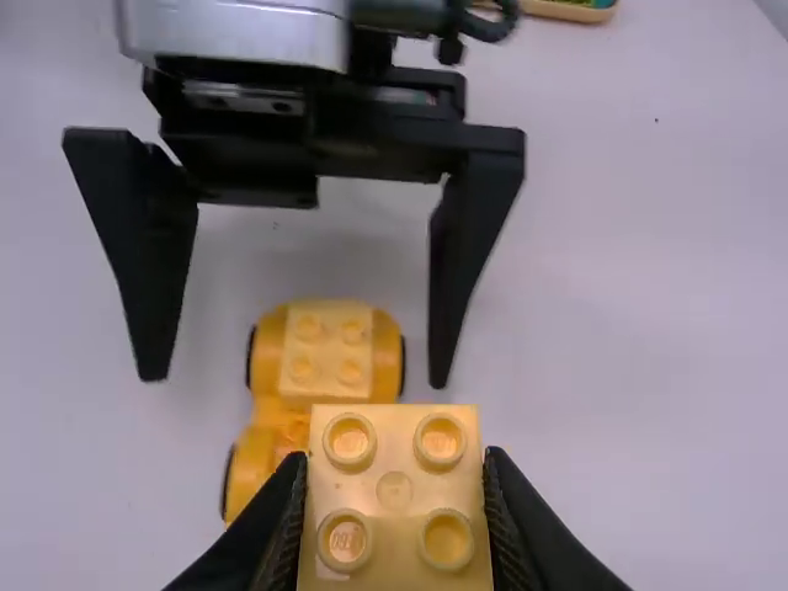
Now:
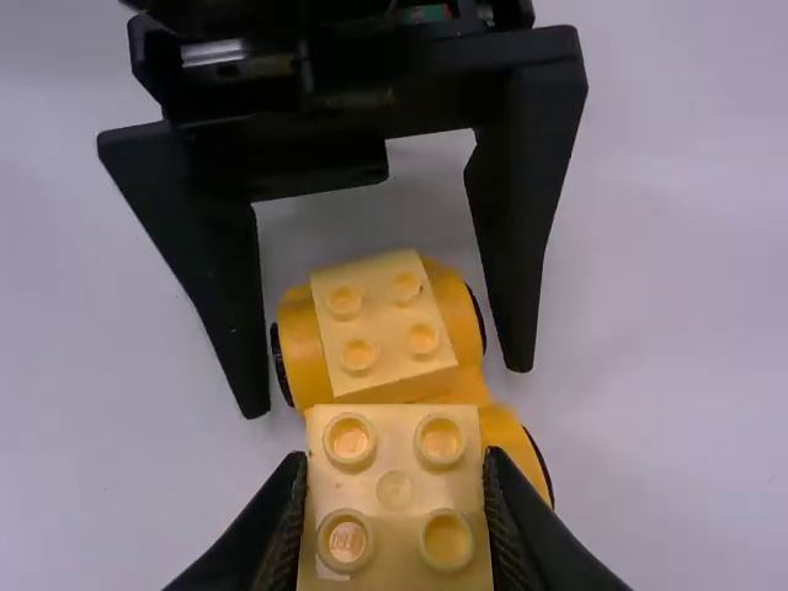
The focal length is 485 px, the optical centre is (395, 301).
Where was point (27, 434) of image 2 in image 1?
[20, 375]
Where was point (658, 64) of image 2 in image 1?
[599, 175]
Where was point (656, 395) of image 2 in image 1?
[511, 444]
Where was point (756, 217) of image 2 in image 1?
[633, 320]
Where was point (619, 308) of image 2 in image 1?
[504, 371]
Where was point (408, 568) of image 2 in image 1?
moved
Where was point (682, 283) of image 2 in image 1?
[559, 362]
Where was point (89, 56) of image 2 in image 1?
[130, 61]
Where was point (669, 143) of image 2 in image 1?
[586, 245]
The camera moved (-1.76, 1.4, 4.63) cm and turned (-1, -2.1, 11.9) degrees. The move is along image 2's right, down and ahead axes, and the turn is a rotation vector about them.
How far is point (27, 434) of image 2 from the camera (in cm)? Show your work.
Same point in image 1: (20, 375)
Lens distortion: small
Without the rotation = (20, 375) rotated by (1, 2.1, -11.9) degrees = (70, 436)
Shift in x = 70 - 27 = 43 px
Pixels from centre = 70 - 395 = -325 px
Depth = (focal length * move right - pixels from centre * move ahead) / shift = (485 * (-1.76) - (-325) * 4.63) / 43 = (-853.6 - (-1504.75)) / 43 = 651.15 / 43 = 15.1 cm
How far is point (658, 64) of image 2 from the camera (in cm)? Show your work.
Same point in image 1: (599, 175)
Lens distortion: small
Without the rotation = (599, 175) rotated by (1, 2.1, -11.9) degrees = (589, 122)
Shift in x = 589 - 658 = -69 px
Pixels from centre = 589 - 395 = 194 px
Depth = (focal length * move right - pixels from centre * move ahead) / shift = (485 * (-1.76) - 194 * 4.63) / (-69) = (-853.6 - 898.22) / (-69) = -1751.82 / (-69) = 25.4 cm
